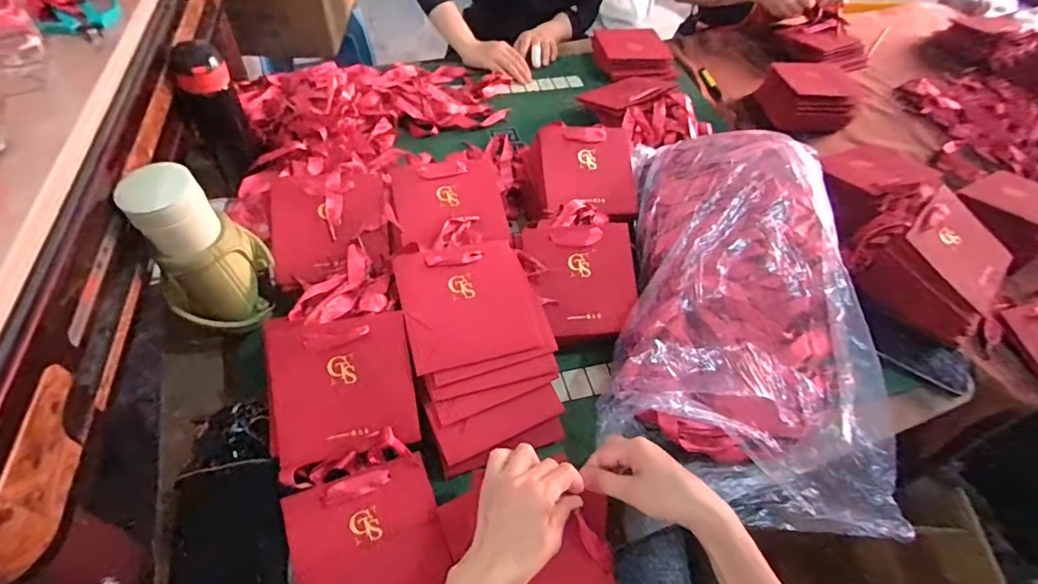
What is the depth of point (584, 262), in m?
0.641
